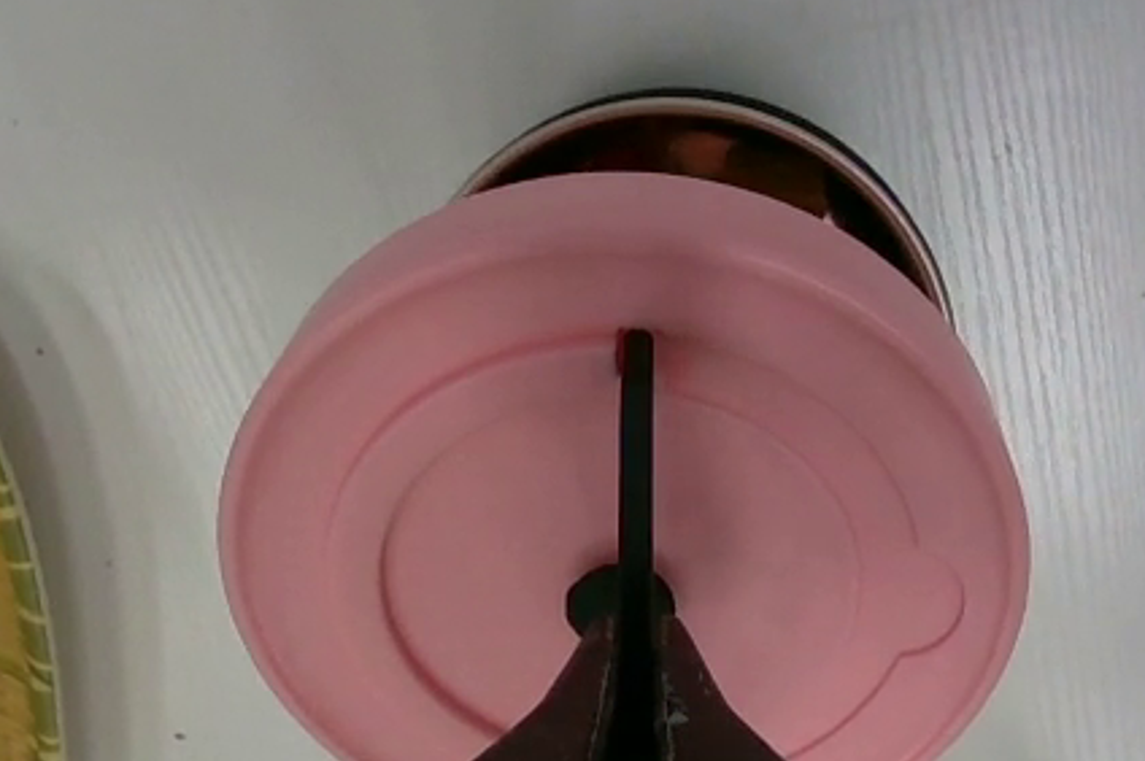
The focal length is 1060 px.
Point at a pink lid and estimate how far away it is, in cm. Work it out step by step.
Location: (419, 487)
Opposite edges: (226, 480), (1020, 495)
Span in pixels = sqrt((1020 - 226)^2 + (495 - 480)^2) = 794 px
Real span ≈ 11.2 cm
Distance = focal length * real span / span in pixels = 1060 * 11.2 / 794 = 15.0 cm
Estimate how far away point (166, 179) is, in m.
0.277
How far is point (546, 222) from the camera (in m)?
0.130
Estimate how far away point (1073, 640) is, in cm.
31.1
